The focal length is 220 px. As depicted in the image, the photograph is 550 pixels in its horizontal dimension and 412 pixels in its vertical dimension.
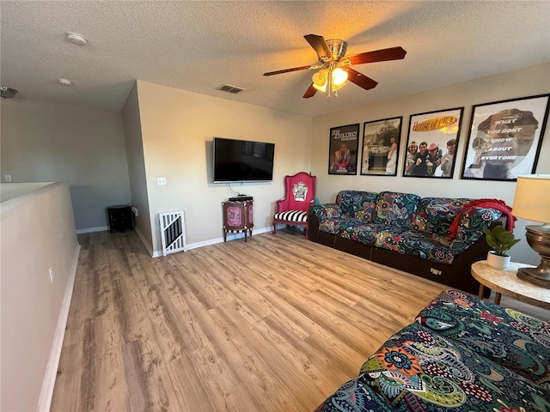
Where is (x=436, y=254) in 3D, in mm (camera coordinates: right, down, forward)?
(1881, 567, 2533)

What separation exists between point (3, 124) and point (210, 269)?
432 centimetres

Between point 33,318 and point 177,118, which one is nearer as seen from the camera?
point 33,318

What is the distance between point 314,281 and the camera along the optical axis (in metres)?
2.61

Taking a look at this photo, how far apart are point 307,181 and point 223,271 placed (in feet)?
8.71

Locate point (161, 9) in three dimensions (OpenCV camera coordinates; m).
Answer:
(-0.82, -1.43, 1.58)

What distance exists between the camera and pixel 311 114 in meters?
4.76

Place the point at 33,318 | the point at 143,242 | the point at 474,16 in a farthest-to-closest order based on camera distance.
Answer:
the point at 143,242 > the point at 474,16 > the point at 33,318

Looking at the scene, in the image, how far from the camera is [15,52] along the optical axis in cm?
211

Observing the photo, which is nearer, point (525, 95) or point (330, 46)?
point (330, 46)

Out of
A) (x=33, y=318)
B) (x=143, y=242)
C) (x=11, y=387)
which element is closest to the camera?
(x=11, y=387)

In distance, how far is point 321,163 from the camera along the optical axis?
4.85 meters

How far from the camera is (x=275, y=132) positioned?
440 centimetres

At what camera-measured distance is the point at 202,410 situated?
4.04 feet

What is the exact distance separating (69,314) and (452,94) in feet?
16.8

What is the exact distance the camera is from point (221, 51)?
2152 millimetres

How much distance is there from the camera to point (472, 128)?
286 cm

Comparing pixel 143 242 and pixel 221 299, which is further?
pixel 143 242

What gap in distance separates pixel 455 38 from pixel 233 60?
6.91ft

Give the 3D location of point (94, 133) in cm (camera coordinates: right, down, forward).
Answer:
(-360, -144, 432)

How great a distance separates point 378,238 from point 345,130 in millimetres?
2307

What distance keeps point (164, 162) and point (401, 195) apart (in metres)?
3.70

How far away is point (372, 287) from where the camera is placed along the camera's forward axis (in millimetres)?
2486
